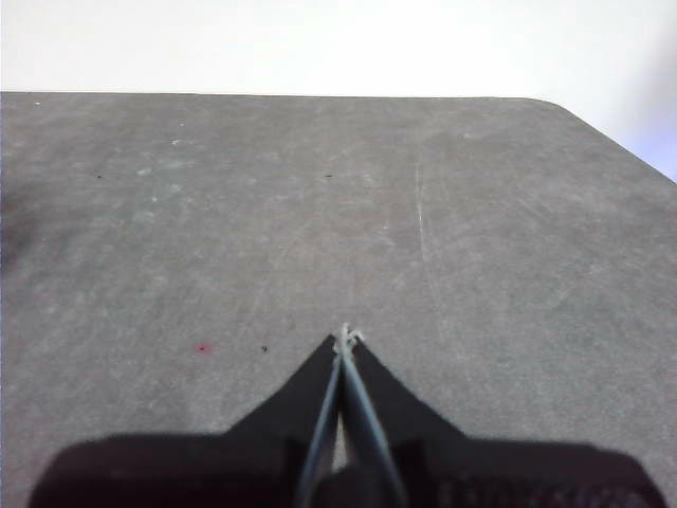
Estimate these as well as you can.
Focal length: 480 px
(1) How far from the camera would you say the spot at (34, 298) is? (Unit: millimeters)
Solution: 320 millimeters
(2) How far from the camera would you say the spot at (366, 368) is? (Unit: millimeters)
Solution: 107 millimeters
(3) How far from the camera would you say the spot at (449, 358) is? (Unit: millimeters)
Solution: 293 millimeters
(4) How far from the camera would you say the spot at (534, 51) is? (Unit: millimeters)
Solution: 693 millimeters
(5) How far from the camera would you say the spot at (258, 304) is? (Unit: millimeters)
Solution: 326 millimeters
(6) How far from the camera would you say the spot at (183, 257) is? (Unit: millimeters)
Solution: 367 millimeters
